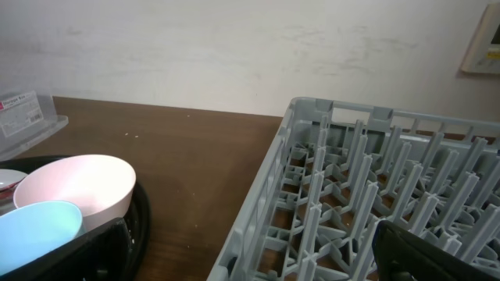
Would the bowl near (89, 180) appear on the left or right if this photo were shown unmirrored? left
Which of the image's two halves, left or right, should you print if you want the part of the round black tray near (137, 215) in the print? left
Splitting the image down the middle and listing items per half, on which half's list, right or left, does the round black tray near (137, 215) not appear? right
